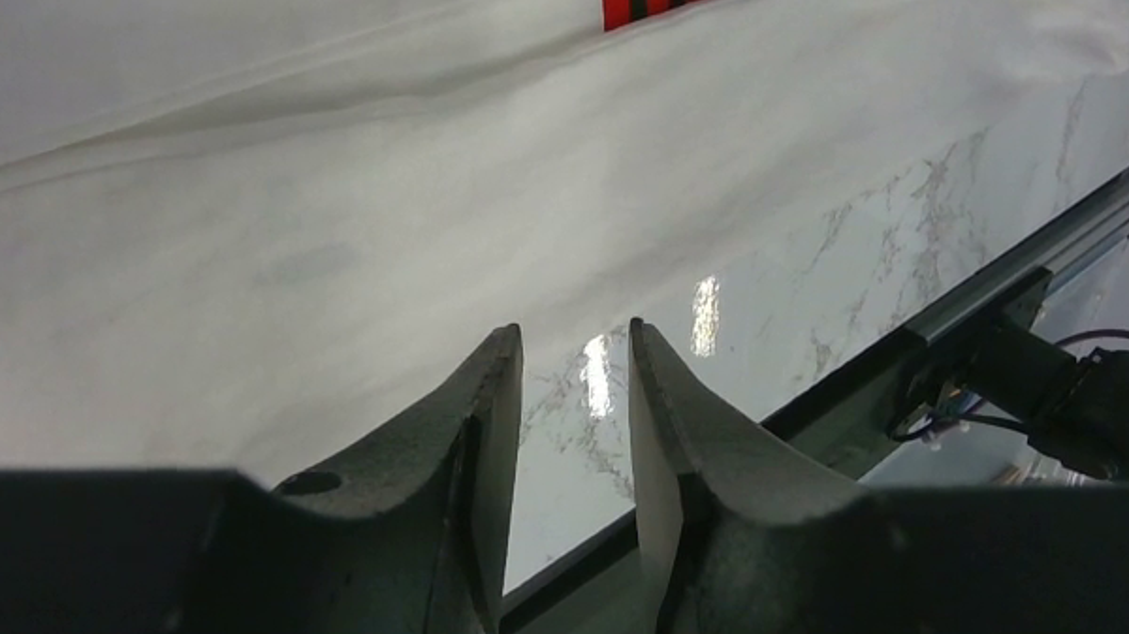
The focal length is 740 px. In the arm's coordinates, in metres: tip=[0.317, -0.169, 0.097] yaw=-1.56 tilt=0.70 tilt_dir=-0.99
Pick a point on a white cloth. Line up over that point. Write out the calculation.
White cloth: pixel (428, 164)
Spot straight below the gripper: (394, 183)
Error right in the picture ≈ 0.011 m
Error up in the picture ≈ 0.003 m
Picture right, in the arm's axes = (cos(yaw), sin(yaw)) = (cos(-1.56), sin(-1.56)) = (0.011, -1.000)
Picture up, in the arm's axes = (-sin(yaw), cos(yaw)) = (1.000, 0.011)
Move = error right × picture right + error up × picture up = 0.011 × (0.011, -1.000) + 0.003 × (1.000, 0.011) = (0.003, -0.011) m
Goal = tip + move = (0.317, -0.169) + (0.003, -0.011) = (0.320, -0.180) m
Length of the move = √(0.003² + (-0.011)²) = 0.011 m
Lined up already (within 0.02 m)? 0.011 < 0.02, so yes
